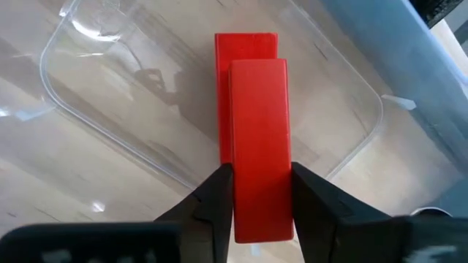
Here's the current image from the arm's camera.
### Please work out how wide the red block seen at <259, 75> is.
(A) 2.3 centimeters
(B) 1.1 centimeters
(A) 2.3 centimeters

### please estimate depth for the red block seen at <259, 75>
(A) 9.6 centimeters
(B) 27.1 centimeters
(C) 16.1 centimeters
(A) 9.6 centimeters

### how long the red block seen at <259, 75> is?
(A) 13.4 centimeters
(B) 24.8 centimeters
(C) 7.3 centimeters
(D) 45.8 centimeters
(C) 7.3 centimeters

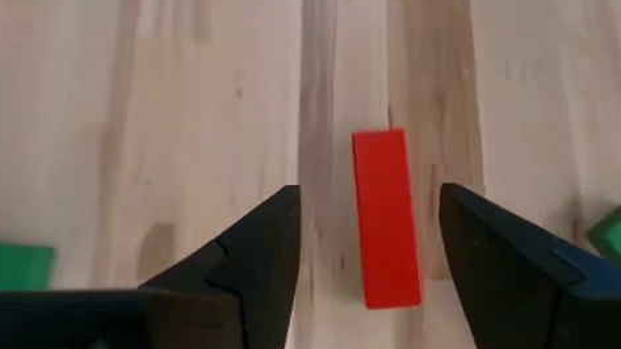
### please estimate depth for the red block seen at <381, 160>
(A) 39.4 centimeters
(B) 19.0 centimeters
(B) 19.0 centimeters

